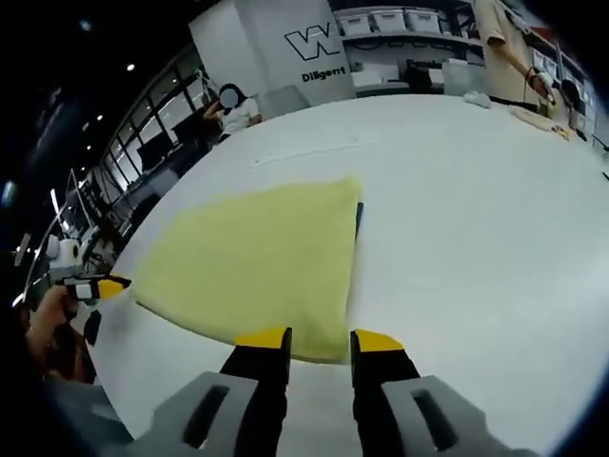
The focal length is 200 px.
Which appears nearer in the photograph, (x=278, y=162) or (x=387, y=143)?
(x=387, y=143)

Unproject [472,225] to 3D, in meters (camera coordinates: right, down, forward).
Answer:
(0.160, -0.013, 0.159)

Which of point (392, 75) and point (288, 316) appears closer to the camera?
point (288, 316)

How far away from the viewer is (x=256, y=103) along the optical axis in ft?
4.832

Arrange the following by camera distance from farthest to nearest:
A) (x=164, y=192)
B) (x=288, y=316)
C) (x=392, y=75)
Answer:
(x=164, y=192)
(x=392, y=75)
(x=288, y=316)

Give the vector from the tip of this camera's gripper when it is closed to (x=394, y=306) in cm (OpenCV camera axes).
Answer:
(4.8, -0.4, 0.9)

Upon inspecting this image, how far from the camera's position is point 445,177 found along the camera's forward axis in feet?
0.714

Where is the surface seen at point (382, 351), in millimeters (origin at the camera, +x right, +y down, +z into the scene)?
(30, 51, 76)

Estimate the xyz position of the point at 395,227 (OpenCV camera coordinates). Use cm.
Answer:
(7.9, -1.1, 18.9)

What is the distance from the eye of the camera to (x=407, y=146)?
30.0cm

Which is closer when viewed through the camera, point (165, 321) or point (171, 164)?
point (165, 321)

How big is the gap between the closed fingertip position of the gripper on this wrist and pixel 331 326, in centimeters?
1.2

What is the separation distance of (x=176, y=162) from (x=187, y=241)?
78.61 inches

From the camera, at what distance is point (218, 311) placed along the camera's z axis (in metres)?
0.175

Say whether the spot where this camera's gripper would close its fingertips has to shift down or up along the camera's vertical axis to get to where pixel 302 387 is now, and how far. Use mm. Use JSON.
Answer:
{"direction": "down", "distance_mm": 50}

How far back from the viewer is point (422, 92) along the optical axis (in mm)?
1280

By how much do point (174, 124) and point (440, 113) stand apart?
4314 mm

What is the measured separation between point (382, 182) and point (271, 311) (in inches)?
7.97

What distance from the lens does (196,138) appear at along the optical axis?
1.865 metres

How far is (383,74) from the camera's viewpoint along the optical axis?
1463 millimetres

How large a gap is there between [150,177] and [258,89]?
161.6 centimetres

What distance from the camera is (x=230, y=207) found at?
0.308 metres

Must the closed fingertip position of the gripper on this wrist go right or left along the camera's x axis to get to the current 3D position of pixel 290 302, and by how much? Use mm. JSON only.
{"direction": "left", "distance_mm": 32}

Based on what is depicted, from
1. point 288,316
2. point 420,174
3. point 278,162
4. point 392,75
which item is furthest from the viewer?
point 392,75

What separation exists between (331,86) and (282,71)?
647 mm

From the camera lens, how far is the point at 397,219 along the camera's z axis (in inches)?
7.66

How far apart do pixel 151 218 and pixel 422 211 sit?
705 millimetres
